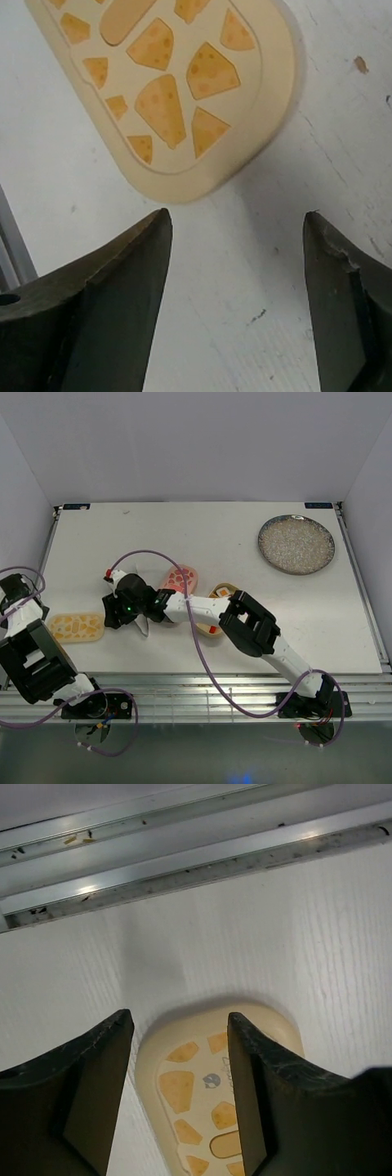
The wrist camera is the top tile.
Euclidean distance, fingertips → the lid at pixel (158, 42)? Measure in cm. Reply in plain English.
Measured from the fingertips, the lid at pixel (158, 42) is 10 cm away.
